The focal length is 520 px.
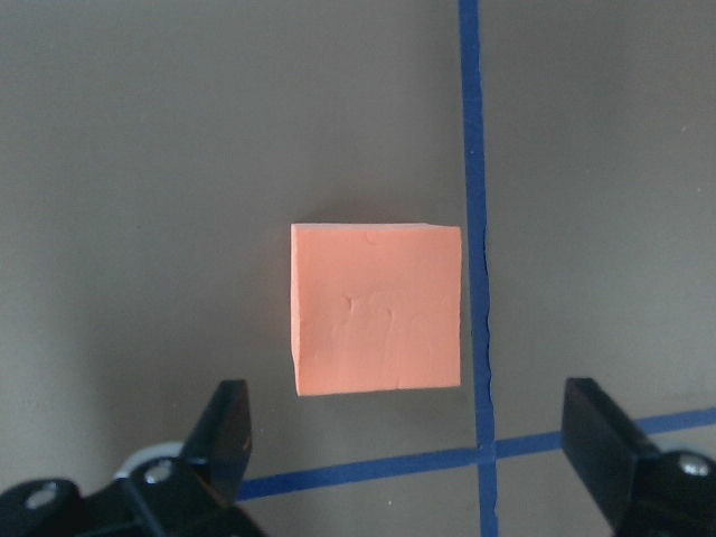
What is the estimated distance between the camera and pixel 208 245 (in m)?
0.237

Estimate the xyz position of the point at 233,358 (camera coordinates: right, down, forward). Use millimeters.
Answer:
(-63, 43, 245)

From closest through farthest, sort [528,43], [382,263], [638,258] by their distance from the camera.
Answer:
1. [382,263]
2. [528,43]
3. [638,258]

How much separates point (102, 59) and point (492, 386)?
0.235m

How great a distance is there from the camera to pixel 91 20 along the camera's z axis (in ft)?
0.721

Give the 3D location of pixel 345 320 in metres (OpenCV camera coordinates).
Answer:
(-0.008, 0.019, 0.190)

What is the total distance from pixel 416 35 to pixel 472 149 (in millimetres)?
58

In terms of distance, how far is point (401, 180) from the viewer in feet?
0.808

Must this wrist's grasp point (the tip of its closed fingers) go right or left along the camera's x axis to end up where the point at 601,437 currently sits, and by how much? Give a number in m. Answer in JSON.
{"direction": "right", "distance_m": 0.042}

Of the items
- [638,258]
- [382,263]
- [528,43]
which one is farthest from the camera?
[638,258]

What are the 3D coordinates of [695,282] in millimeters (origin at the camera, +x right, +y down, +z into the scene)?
(174, 8, 276)

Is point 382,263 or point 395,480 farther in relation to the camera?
point 395,480

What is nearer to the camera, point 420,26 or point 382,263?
point 382,263

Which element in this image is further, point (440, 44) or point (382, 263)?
point (440, 44)

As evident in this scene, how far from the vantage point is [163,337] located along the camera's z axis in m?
0.240

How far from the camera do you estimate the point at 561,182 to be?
258mm

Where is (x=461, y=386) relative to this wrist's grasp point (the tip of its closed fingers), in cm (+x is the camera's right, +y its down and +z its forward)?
(3.6, 2.2, 10.4)

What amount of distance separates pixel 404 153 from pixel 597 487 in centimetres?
16.6

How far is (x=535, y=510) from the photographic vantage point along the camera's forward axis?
0.278m

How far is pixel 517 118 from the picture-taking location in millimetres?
251

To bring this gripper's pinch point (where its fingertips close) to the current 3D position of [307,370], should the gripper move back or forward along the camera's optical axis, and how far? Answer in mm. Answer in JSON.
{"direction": "forward", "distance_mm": 31}

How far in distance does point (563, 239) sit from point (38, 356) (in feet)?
0.828

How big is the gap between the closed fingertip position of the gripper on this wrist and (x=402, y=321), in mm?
38

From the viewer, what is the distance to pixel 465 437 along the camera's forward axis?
0.877 ft

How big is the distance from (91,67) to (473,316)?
206 millimetres

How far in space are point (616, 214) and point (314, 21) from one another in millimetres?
174

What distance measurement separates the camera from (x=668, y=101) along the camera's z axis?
26.1cm
